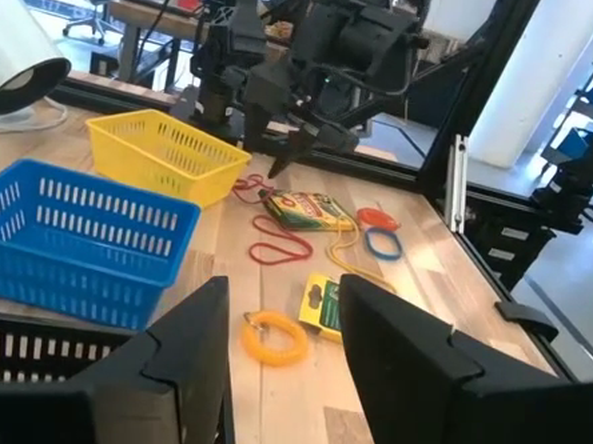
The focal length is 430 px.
* **required lateral move for the blue bin @ column 67, row 240:** left
* **remaining stroke from the jaw tips to the blue bin @ column 67, row 240:** 24 centimetres
